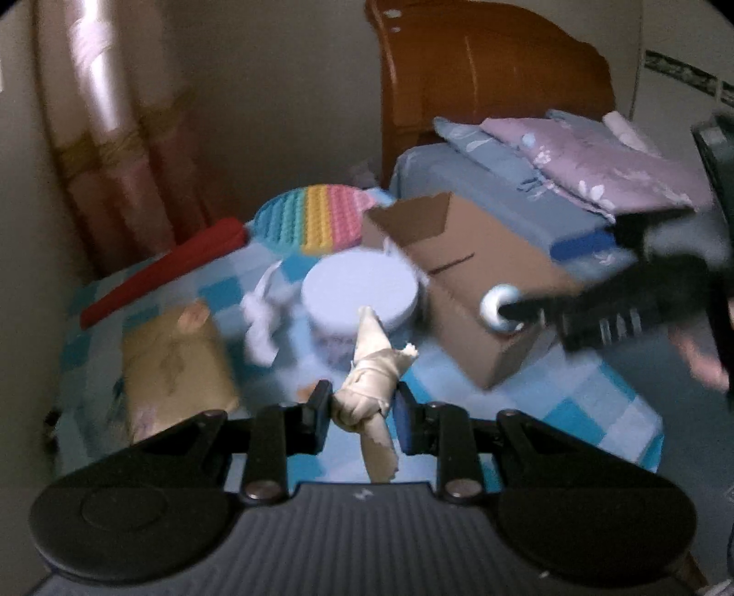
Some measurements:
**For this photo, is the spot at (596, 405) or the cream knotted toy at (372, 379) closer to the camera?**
cream knotted toy at (372, 379)

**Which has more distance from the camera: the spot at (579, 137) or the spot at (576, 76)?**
spot at (576, 76)

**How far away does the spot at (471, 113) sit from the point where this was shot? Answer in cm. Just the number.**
109.2

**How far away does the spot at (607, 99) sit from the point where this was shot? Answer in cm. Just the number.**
138.7

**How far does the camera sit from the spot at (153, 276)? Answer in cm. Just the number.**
39.3

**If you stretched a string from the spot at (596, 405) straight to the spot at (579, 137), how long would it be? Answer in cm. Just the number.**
101.3

